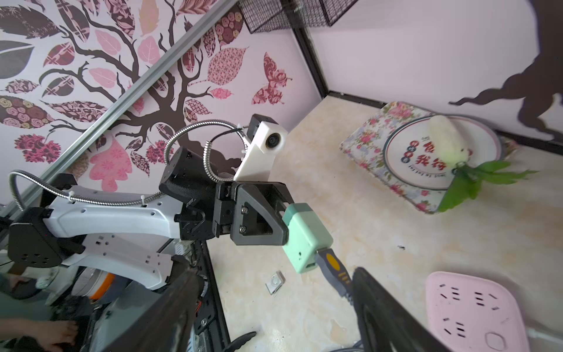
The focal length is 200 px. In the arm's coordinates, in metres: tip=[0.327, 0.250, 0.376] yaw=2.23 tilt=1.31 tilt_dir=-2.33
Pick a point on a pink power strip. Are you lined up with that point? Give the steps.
Pink power strip: pixel (476, 321)
Spot straight below the gripper: below the image
Offset right in the image ≈ 0.129 m
Offset up in the image ≈ 0.029 m
Image right, in the arm's axes = (cos(yaw), sin(yaw)) = (cos(2.23), sin(2.23)) = (-0.612, 0.790)
Image up, in the arm's axes = (-sin(yaw), cos(yaw)) = (-0.790, -0.612)
Move = offset right × image right + offset up × image up = 0.129 × (-0.612, 0.790) + 0.029 × (-0.790, -0.612) = (-0.102, 0.084) m
Goal = tip + move = (0.327, 0.250) + (-0.102, 0.084) = (0.225, 0.334) m
Distance to move = √((-0.102)² + 0.084²) = 0.132 m
Lined up (within 0.02 m)? 0.132 ≥ 0.02, so no
